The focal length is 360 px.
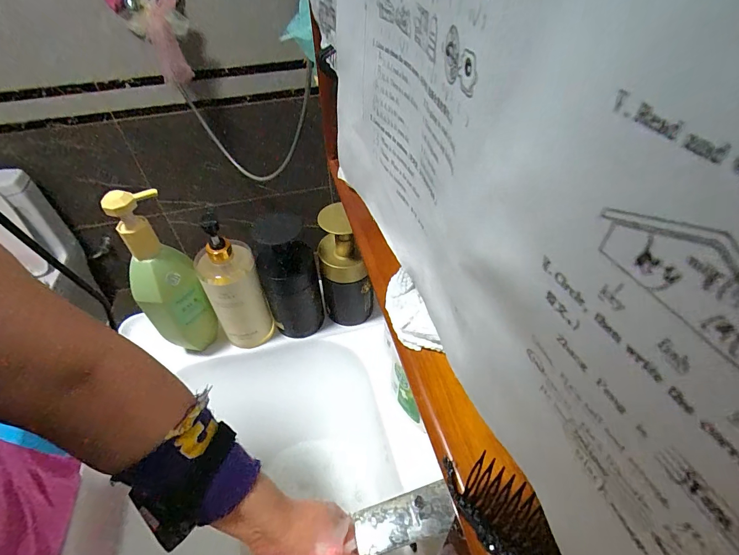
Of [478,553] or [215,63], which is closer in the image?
[478,553]

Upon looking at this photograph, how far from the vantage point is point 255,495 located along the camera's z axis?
33.7 centimetres

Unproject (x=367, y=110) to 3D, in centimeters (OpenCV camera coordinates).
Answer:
(-0.1, -7.8, 16.9)

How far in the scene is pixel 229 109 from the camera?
1279mm

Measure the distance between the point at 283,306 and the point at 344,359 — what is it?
0.444 ft

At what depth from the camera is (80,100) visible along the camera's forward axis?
1271 mm

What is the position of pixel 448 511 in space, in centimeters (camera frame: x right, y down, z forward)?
(7.2, 21.4, 33.2)

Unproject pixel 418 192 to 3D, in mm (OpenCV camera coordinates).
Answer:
(19, -32, 137)

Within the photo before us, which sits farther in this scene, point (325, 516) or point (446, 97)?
point (325, 516)

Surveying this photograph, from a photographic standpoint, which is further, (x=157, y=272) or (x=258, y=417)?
(x=258, y=417)

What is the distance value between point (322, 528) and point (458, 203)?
1.266 feet

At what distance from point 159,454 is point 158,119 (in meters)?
1.398

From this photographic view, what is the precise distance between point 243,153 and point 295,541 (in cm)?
132.7

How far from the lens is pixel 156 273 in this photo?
455mm

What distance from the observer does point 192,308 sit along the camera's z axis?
19.92 inches

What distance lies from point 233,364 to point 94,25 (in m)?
1.262

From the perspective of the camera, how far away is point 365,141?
0.591 ft

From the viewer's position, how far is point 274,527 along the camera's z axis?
339 mm

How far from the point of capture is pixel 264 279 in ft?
1.721

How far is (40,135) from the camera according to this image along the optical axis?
1237 mm

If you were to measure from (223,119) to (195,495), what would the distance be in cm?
129.6

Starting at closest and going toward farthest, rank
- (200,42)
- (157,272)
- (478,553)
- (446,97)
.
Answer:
(446,97) < (478,553) < (157,272) < (200,42)

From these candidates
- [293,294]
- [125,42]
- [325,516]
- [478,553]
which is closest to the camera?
[478,553]
